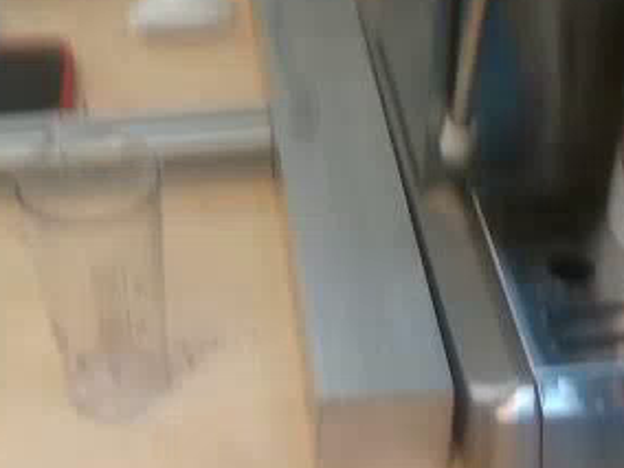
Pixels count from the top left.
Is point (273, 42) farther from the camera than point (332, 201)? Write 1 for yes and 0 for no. 1
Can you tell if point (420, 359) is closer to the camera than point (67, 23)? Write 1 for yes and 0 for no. 1
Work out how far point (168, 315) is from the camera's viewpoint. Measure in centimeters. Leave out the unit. 57.2
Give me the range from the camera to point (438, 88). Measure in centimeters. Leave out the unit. 52.7
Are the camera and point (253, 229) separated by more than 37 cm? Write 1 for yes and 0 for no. 1
